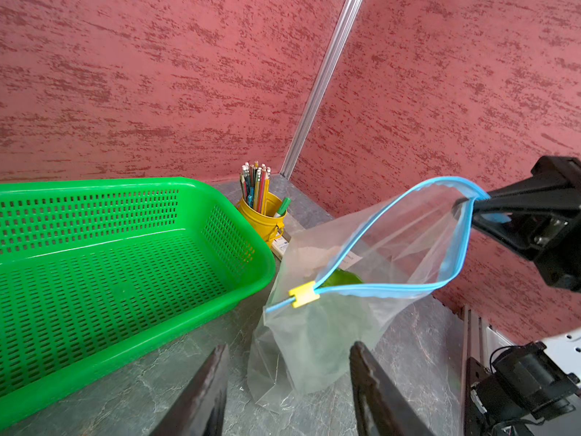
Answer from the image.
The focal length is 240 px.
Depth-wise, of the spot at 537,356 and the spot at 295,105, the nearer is the spot at 537,356.
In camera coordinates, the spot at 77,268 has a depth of 352 millimetres.
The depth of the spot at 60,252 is 359 millimetres.
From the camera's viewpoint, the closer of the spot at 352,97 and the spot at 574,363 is the spot at 574,363.
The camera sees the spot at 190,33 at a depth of 453 millimetres.
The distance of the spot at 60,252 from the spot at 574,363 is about 776 millimetres.
